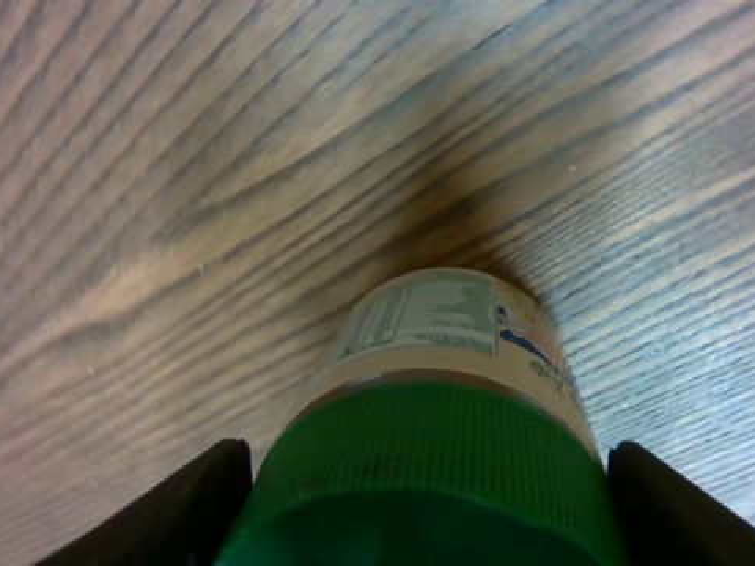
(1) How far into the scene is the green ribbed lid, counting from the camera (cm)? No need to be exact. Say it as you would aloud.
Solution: seven centimetres
